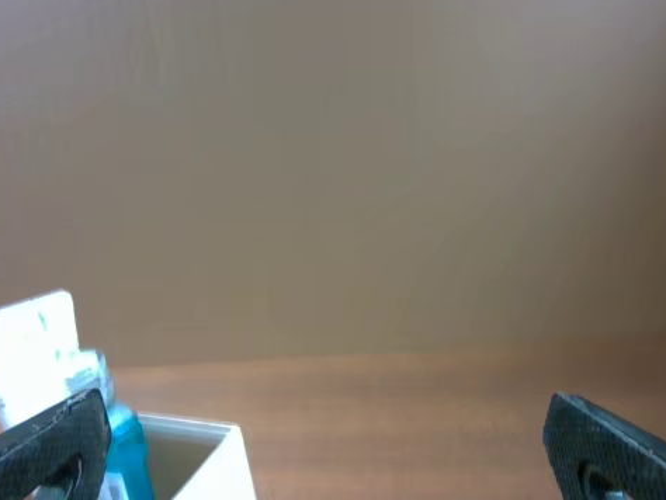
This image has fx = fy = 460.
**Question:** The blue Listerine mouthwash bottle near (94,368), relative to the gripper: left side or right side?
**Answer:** Left for the blue Listerine mouthwash bottle near (94,368).

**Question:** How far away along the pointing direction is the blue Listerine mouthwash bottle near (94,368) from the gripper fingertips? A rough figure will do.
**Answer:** 18 centimetres or so.

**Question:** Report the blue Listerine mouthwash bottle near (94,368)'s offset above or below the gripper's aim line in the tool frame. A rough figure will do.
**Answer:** The gripper should go 14 centimetres down.

